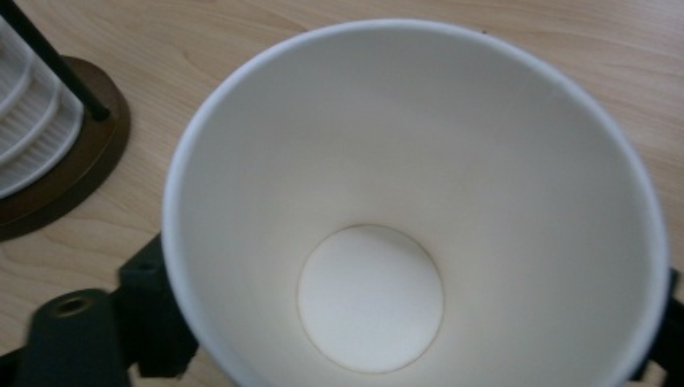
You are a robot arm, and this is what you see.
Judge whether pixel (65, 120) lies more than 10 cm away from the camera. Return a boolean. true
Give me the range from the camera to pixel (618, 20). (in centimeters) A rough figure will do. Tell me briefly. From the viewpoint of this photo, pixel (618, 20) is 22 cm away.
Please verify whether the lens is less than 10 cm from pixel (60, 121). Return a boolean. false
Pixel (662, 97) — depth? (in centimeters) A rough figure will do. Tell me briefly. Pixel (662, 97) sits 19 cm from the camera.
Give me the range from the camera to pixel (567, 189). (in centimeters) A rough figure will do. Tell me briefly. In this image, the depth of pixel (567, 189) is roughly 7 cm.
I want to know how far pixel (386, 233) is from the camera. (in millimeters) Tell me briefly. Relative to the camera, pixel (386, 233) sits at a depth of 137 mm.
